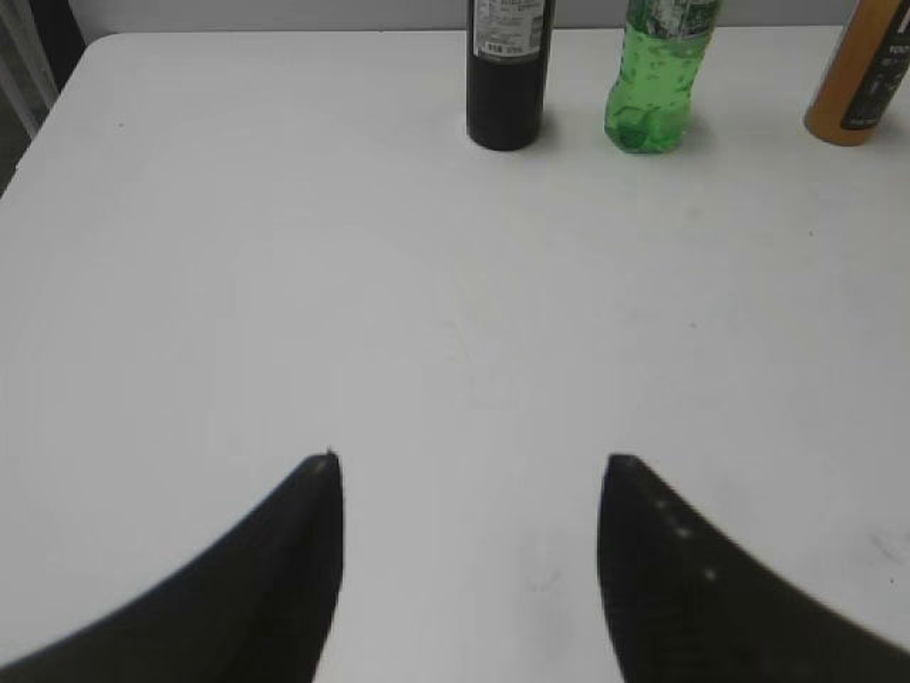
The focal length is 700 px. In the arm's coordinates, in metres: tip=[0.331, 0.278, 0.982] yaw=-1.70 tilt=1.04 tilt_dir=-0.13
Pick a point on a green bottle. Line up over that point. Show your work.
Green bottle: pixel (657, 78)
Where the gripper would land: below the image
Offset right in the image ≈ 0.136 m
Offset up in the image ≈ 0.386 m
Image right, in the arm's axes = (cos(yaw), sin(yaw)) = (cos(-1.70), sin(-1.70)) = (-0.129, -0.992)
Image up, in the arm's axes = (-sin(yaw), cos(yaw)) = (0.992, -0.129)
Move = offset right · image right + offset up · image up = 0.136 · (-0.129, -0.992) + 0.386 · (0.992, -0.129) = (0.365, -0.185) m
Target = tip + move = (0.331, 0.278) + (0.365, -0.185) = (0.696, 0.093) m
Length of the move = √(0.365² + (-0.185)²) = 0.409 m
Already lined up (within 0.02 m)? 0.409 ≥ 0.02, so no
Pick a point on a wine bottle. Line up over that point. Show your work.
Wine bottle: pixel (506, 70)
Where the gripper would land: below the image
Offset right in the image ≈ 0.031 m
Offset up in the image ≈ 0.386 m
Image right, in the arm's axes = (cos(yaw), sin(yaw)) = (cos(-1.70), sin(-1.70)) = (-0.129, -0.992)
Image up, in the arm's axes = (-sin(yaw), cos(yaw)) = (0.992, -0.129)
Move = offset right · image right + offset up · image up = 0.031 · (-0.129, -0.992) + 0.386 · (0.992, -0.129) = (0.379, -0.081) m
Target = tip + move = (0.331, 0.278) + (0.379, -0.081) = (0.710, 0.197) m
Length of the move = √(0.379² + (-0.081)²) = 0.388 m
Already lined up (within 0.02 m)? 0.388 ≥ 0.02, so no
